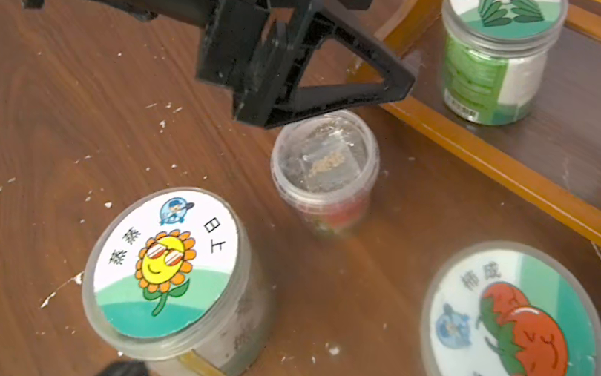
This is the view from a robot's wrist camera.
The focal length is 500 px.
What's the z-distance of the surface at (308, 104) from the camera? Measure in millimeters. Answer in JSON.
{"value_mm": 243}
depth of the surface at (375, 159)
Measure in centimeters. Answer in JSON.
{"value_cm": 33.4}
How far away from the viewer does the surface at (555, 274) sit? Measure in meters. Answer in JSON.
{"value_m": 0.253}
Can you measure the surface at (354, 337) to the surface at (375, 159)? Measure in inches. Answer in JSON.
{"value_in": 4.3}
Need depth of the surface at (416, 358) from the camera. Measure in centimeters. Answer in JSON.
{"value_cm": 32.9}
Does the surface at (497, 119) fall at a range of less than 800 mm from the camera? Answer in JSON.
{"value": true}
